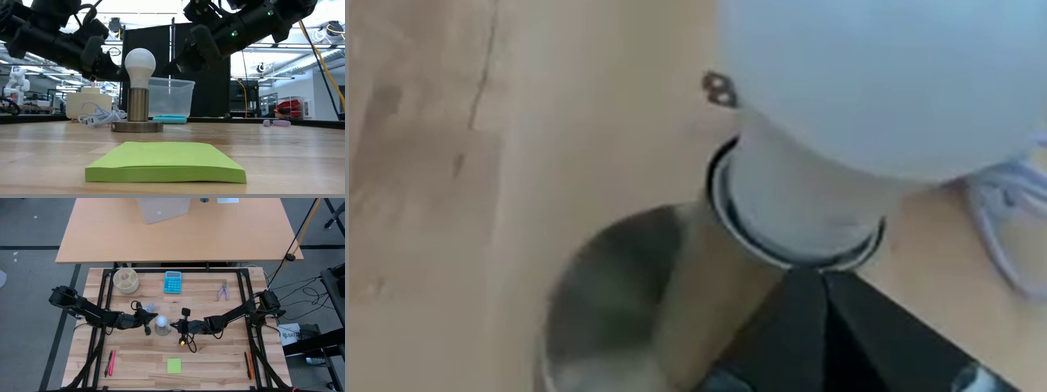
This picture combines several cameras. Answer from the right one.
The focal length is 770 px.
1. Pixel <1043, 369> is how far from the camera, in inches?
9.8 in.
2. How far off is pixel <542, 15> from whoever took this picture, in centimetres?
Depth: 30.7 cm.
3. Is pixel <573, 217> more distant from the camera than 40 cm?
no
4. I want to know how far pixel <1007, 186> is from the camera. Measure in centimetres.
Maybe 29.5 cm.
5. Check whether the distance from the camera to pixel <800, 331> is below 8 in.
yes
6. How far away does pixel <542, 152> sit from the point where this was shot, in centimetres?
26.1 cm from the camera.
